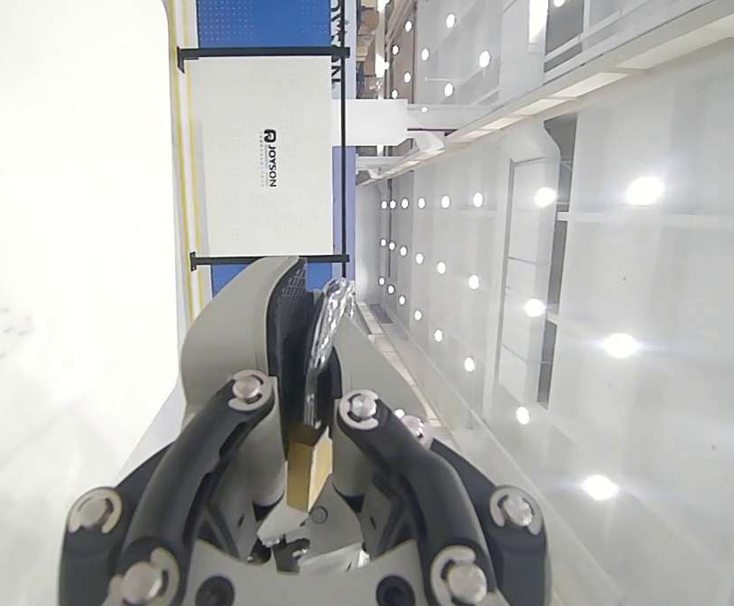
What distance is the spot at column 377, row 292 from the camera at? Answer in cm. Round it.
1273
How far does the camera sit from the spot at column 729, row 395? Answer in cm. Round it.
605
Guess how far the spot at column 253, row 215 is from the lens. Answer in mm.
3167
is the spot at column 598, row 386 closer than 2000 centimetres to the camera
Yes.
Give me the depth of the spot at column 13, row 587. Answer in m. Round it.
0.28
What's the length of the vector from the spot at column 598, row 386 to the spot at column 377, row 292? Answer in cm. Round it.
639
